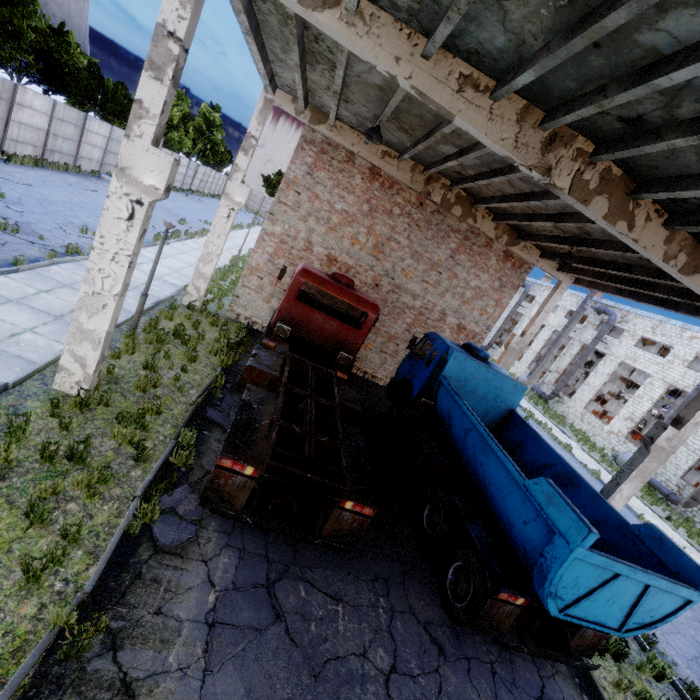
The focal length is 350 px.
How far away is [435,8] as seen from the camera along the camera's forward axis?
185 inches

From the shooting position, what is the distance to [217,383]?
9.52 metres

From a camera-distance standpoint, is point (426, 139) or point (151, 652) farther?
point (426, 139)

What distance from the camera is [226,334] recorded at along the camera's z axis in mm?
12266

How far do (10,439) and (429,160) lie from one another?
12.4m

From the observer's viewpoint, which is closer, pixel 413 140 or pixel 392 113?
pixel 392 113

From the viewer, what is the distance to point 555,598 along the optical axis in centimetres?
524

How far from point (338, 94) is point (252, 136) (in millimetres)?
4318

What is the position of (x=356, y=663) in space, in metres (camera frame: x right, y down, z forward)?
(0.09, 4.53, 5.05)

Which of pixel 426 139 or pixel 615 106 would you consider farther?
pixel 426 139

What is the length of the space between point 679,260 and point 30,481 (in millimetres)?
11958

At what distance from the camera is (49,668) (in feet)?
11.7

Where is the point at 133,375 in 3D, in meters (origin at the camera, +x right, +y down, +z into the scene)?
(-5.08, 0.60, 8.23)

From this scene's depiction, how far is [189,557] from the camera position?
5223 millimetres

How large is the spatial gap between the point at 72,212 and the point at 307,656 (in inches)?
782

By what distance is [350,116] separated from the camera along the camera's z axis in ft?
35.2

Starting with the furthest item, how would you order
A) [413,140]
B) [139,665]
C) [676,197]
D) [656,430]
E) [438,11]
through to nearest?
[413,140]
[656,430]
[676,197]
[438,11]
[139,665]

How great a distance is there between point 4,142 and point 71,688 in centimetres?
2590

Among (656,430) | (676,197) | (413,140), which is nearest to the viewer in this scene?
(676,197)

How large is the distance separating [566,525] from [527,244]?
1146 centimetres

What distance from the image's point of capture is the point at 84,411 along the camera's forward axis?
6.62 metres

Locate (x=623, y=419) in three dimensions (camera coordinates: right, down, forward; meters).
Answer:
(21.82, 5.53, 27.88)

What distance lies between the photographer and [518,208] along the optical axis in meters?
11.2
